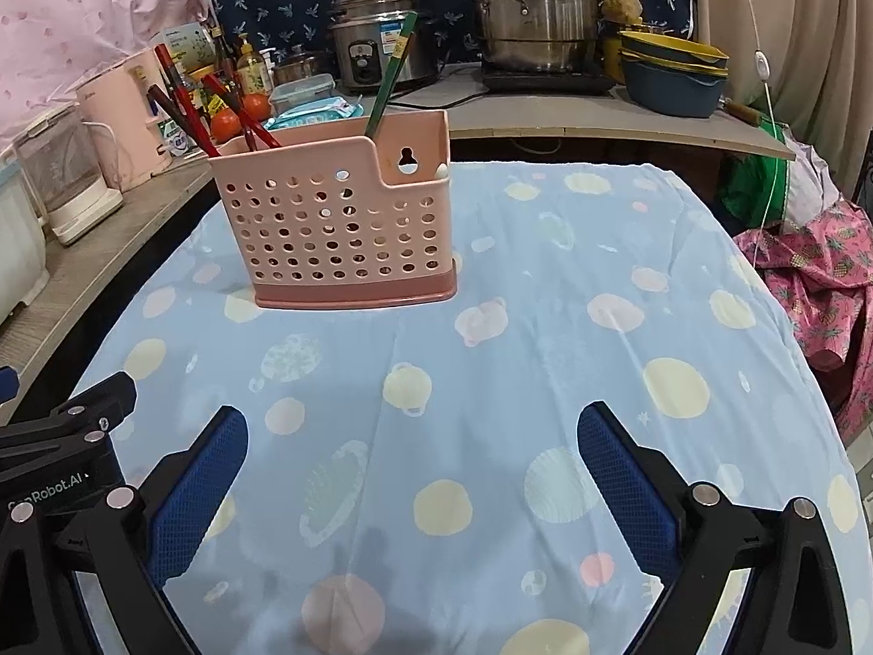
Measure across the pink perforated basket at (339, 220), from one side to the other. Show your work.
Real span ≈ 15.9 cm
Edge pixels: (327, 123), (346, 308)
Apparent span = sqrt((346 - 327)^2 + (308 - 123)^2) = 186 px
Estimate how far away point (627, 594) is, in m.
0.151
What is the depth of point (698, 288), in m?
0.311
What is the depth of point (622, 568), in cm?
16.3
